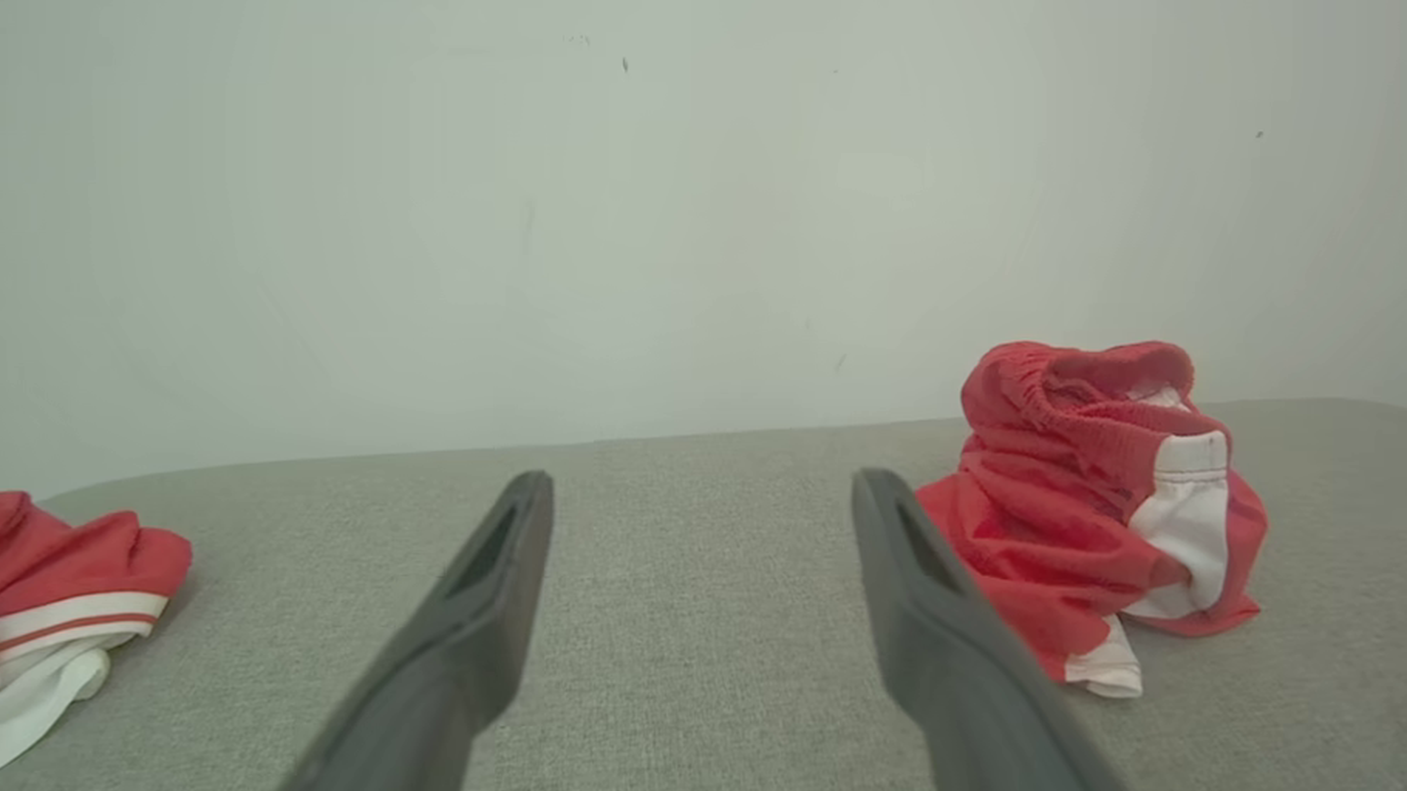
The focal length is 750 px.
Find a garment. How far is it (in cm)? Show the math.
Position in the image: (1095, 513)
Edges: (997, 348), (1197, 634)
Apparent size = √((1197 - 997)² + (634 - 348)²) = 349 px
True size ≈ 14.4 cm
Depth = focal length × true size / apparent size = 750 × 14.4 / 349 = 30.9 cm
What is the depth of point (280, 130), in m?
0.562
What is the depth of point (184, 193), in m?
0.568
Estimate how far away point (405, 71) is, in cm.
55.8
